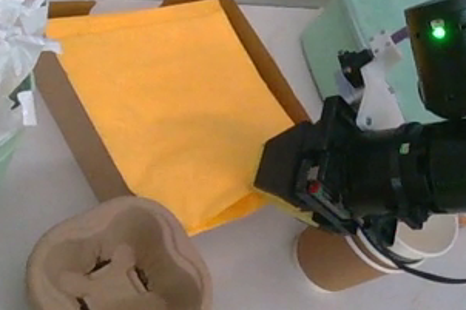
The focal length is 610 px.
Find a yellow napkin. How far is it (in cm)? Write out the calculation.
Pixel: (181, 107)
Endpoints: (131, 12), (243, 215)
Apparent size = sqrt((243 - 131)**2 + (215 - 12)**2) = 232 px
True size ~ 21.0 cm
Distance from the camera = focal length * true size / apparent size = 610 * 21.0 / 232 = 55.2 cm
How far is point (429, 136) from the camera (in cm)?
35.8
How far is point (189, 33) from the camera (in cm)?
57.2
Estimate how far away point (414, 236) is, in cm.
46.2
